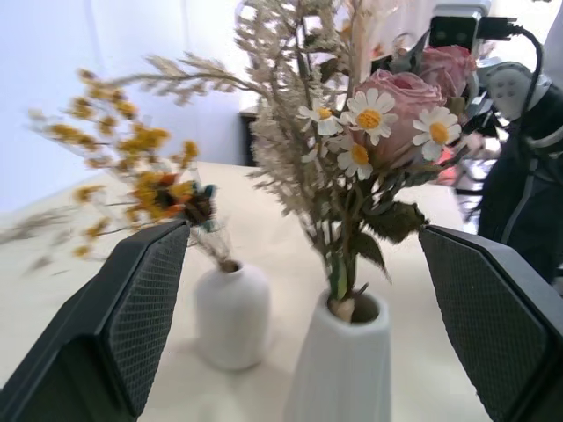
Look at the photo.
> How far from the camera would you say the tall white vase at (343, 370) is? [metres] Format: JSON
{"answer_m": 0.199}
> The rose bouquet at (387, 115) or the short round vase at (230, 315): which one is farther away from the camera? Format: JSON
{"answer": "short round vase"}
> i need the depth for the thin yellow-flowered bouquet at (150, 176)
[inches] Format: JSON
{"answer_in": 9.5}
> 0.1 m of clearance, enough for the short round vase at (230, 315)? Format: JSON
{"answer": true}
